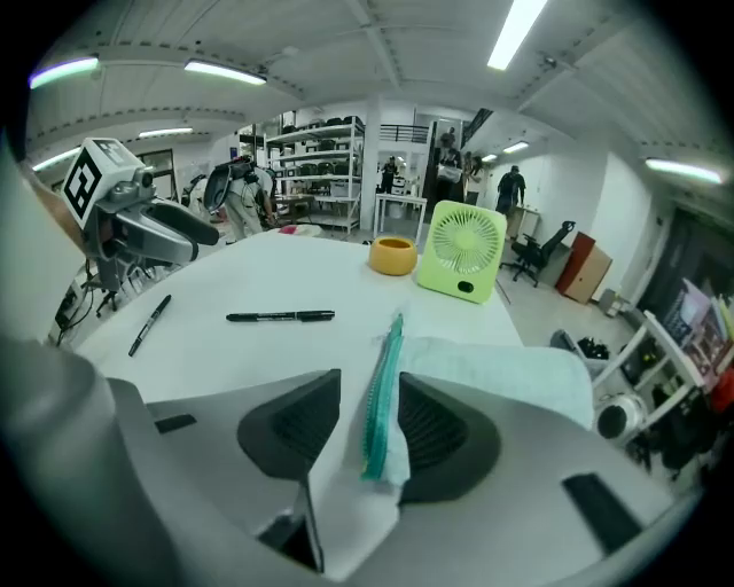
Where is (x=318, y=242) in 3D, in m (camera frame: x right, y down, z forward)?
(-0.146, -0.138, 0.471)

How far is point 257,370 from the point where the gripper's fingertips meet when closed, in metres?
0.12

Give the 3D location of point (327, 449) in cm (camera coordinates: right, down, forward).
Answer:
(-3.2, 12.1, 10.3)

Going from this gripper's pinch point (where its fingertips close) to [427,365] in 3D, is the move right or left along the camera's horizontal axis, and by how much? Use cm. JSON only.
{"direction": "right", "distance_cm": 6.9}

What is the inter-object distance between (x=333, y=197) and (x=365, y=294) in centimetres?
312.2

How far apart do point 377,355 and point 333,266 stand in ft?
0.74

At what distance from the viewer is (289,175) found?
9.691 feet

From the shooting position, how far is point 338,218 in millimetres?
3295

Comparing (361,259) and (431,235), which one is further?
(361,259)

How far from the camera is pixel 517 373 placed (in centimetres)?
15.9

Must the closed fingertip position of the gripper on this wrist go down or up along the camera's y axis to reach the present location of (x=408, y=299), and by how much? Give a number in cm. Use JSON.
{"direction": "up", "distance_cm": 3.9}

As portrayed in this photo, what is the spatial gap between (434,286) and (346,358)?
196mm

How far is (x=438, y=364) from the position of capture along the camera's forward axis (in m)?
0.17

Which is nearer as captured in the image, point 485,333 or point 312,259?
point 485,333

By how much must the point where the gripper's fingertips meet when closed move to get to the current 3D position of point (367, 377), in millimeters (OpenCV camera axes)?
(5, 32, 53)

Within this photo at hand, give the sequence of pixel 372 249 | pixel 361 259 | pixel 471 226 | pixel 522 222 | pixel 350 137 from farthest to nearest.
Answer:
1. pixel 522 222
2. pixel 350 137
3. pixel 361 259
4. pixel 372 249
5. pixel 471 226

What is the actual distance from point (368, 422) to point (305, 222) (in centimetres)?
355.0

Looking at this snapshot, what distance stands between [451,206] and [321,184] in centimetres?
380.4

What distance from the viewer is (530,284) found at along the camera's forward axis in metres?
2.00

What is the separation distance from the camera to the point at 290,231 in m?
2.30

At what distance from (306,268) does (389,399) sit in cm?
28.5

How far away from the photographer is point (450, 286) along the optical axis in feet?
0.93

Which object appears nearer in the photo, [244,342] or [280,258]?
[244,342]

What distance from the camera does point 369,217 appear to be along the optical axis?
330.7cm

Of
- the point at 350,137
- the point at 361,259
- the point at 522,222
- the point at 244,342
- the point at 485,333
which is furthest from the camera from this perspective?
the point at 522,222

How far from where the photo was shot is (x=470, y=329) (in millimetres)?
221

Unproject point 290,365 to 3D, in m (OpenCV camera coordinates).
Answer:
(-0.082, 0.077, 0.163)
